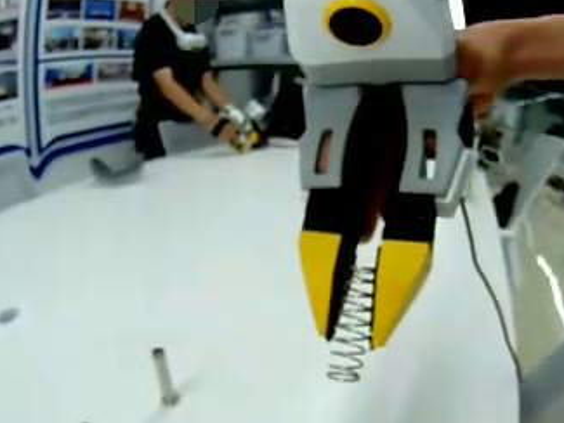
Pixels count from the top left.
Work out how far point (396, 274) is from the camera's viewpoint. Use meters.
0.142 m

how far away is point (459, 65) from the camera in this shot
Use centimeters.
17.1 cm

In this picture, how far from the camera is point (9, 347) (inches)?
12.8 in

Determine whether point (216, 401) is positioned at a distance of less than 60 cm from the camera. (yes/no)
Yes

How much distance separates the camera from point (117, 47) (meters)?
2.217 m

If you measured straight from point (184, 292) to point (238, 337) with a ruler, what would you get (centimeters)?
12.0 cm

